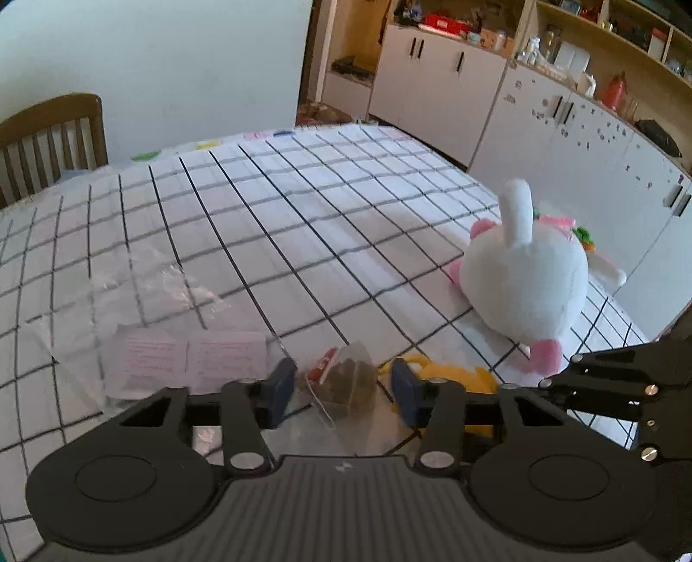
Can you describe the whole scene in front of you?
I'm looking across a table covered with a white cloth with dark grid lines, with a clear plastic wrapper, a small wrapped item, something yellow and a white and pink plush toy on it. A wooden chair stands at the left, and behind the table there are white cabinets with cluttered shelves above them.
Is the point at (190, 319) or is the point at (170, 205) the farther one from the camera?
the point at (170, 205)
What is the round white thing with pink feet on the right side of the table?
A plush toy
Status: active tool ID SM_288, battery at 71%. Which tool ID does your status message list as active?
The active tool ID is SM_288.
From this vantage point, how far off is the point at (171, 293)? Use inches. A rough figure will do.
8 in
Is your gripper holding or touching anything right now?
There is a small, clear plastic-wrapped item between my gripper's fingers, and it looks like I'm holding it.
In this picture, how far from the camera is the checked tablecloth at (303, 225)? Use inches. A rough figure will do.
11 in
